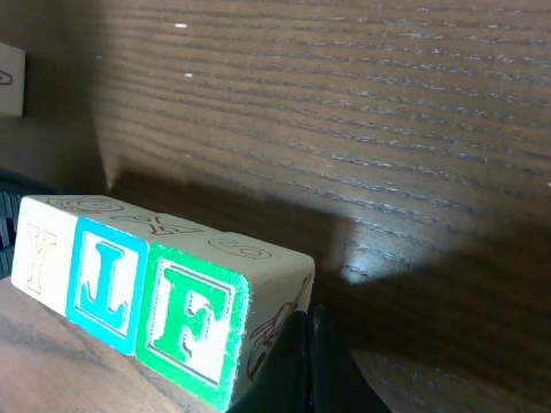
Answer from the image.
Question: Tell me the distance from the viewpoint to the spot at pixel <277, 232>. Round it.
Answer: 4 inches.

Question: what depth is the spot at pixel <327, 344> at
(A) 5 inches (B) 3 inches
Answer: B

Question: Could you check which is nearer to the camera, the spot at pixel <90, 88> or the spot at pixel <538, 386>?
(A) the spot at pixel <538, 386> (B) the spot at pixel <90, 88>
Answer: A

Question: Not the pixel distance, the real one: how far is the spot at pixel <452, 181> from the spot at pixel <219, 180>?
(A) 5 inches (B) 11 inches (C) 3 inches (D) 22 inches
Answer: C

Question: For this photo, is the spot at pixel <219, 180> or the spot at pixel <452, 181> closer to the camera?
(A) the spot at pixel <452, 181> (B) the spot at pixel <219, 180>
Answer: A

